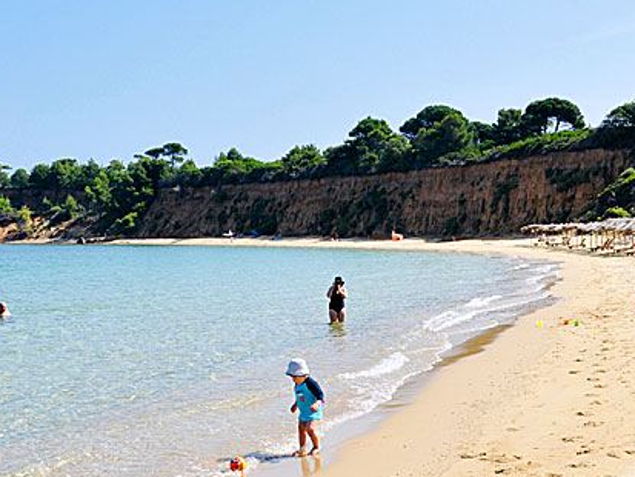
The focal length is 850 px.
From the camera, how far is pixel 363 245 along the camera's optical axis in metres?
73.7

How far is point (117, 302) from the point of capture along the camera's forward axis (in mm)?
24850

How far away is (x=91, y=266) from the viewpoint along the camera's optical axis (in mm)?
50993

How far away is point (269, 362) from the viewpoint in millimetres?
12541

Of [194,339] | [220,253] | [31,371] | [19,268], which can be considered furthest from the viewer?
[220,253]

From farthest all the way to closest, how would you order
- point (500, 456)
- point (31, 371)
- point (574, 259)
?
point (574, 259), point (31, 371), point (500, 456)

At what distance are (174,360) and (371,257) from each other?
4036cm

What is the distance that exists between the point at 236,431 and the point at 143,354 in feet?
19.0

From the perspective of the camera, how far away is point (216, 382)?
434 inches

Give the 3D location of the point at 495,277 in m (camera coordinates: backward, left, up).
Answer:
(-30.32, -6.45, -1.42)

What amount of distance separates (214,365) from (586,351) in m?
5.22

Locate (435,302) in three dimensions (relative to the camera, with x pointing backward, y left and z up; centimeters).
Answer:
(-2171, -305, -165)

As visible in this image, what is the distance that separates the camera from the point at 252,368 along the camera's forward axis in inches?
473

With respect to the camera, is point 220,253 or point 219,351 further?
point 220,253

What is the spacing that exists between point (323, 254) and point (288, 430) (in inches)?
2064

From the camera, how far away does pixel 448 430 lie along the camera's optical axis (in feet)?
24.9

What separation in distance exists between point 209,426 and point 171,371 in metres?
3.58

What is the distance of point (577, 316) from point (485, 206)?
195ft

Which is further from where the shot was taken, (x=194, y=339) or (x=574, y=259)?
(x=574, y=259)

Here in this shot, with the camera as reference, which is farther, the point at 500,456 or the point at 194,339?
the point at 194,339

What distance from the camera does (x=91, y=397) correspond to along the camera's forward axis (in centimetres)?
1034

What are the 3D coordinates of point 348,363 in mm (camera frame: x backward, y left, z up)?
(-12332, -454, -1815)

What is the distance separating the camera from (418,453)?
6896 millimetres
